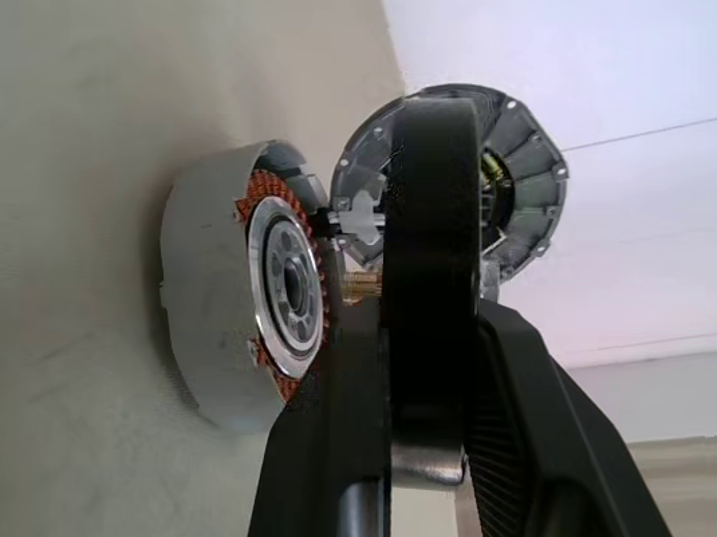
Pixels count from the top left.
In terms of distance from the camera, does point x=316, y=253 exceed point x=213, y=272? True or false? true
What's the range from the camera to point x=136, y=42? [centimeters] 15.3 cm
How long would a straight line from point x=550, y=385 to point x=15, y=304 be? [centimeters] 9.7 cm
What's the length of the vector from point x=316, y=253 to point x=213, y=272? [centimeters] 7.2 cm
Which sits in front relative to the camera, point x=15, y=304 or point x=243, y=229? point x=15, y=304
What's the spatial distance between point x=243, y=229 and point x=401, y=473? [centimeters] 7.5 cm
